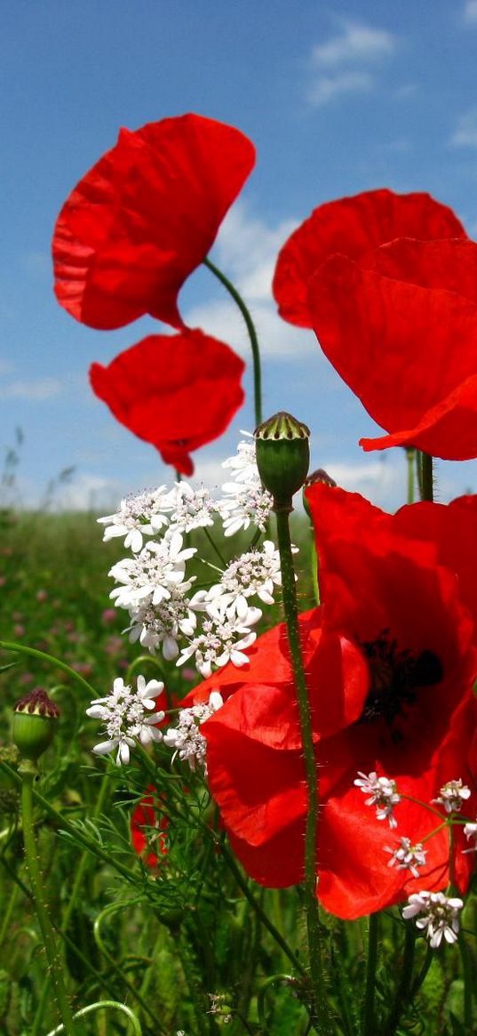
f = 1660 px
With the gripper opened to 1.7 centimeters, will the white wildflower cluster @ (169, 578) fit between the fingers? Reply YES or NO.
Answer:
NO
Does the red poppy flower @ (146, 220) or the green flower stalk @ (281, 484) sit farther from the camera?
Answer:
the red poppy flower
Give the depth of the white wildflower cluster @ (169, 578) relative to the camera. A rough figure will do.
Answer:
around 30 centimeters
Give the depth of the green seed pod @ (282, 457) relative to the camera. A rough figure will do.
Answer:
around 26 centimeters
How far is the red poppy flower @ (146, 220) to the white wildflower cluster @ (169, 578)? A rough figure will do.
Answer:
around 14 centimeters
